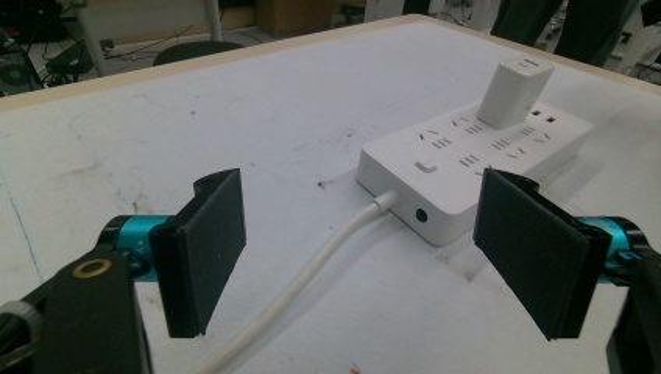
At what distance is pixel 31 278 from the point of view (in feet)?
0.584

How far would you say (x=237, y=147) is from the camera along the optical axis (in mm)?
284

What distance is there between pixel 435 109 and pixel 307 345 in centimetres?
28.8

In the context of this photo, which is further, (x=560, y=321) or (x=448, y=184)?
(x=448, y=184)

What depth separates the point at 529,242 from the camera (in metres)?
0.083

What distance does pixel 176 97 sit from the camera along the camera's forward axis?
343 mm

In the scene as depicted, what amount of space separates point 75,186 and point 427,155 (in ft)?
0.816

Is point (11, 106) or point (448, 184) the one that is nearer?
point (448, 184)

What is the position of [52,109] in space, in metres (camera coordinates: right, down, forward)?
(-0.254, -0.070, 0.305)

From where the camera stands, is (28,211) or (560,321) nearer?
(560,321)

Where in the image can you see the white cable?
[307, 273]

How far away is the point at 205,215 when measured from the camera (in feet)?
0.258

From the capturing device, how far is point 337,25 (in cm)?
289.5

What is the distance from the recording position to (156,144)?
10.95 inches

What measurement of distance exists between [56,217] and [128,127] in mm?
110

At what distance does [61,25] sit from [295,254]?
2681 millimetres

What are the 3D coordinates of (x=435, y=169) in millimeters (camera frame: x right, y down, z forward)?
(72, -12, 231)

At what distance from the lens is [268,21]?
8.503 feet
